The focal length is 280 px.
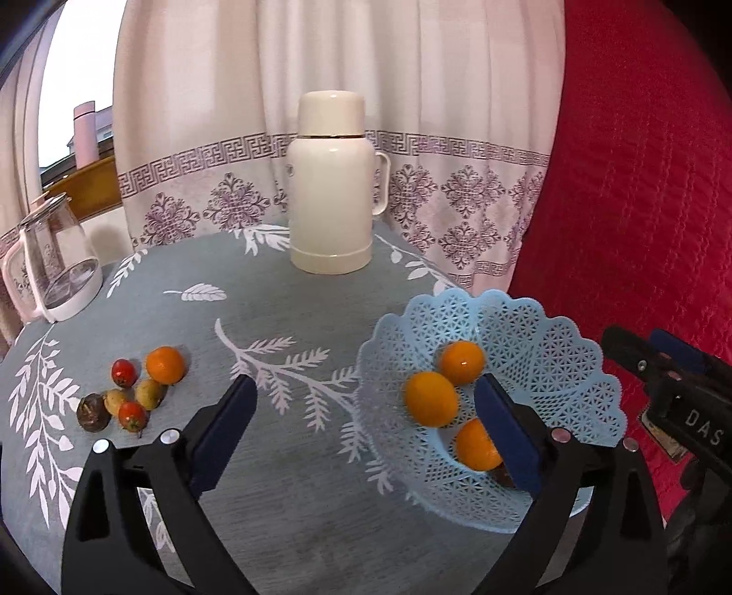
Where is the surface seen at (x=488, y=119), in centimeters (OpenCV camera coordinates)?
(33.5, -47.9, 58.3)

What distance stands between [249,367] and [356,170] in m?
0.257

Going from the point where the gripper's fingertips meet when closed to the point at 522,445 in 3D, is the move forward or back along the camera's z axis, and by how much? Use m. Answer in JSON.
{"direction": "back", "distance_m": 0.063}

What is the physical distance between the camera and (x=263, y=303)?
318 mm

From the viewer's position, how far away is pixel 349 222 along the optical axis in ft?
1.177

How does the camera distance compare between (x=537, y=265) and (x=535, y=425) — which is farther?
(x=537, y=265)

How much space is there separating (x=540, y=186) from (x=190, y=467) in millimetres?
1170

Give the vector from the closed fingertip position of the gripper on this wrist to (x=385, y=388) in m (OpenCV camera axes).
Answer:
(0.017, 0.031, 0.072)

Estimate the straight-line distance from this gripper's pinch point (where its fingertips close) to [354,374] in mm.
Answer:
118

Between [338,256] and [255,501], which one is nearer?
[255,501]

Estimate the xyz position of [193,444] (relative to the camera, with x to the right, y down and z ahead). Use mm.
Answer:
(-50, 42, 64)

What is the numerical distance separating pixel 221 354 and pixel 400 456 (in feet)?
0.633

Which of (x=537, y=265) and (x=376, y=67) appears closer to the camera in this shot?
(x=376, y=67)

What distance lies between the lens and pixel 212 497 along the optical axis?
13.8 centimetres

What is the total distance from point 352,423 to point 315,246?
9.45 inches

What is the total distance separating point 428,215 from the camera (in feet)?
2.454

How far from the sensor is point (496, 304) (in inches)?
10.02

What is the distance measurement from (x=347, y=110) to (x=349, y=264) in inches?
8.16

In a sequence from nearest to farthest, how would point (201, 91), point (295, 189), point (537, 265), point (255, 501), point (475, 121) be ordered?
1. point (255, 501)
2. point (295, 189)
3. point (201, 91)
4. point (475, 121)
5. point (537, 265)

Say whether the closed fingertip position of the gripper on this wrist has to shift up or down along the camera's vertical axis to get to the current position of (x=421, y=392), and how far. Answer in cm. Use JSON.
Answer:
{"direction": "down", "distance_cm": 3.1}

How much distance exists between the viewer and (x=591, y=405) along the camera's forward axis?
0.163 m

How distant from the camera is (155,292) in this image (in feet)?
1.066

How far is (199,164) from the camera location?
445 millimetres

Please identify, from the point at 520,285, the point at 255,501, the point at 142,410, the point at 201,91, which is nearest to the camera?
the point at 255,501

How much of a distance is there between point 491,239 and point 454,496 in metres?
0.867

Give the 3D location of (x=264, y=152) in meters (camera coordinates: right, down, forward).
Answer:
(-0.189, -0.282, 0.463)

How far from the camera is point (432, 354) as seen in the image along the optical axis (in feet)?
0.810
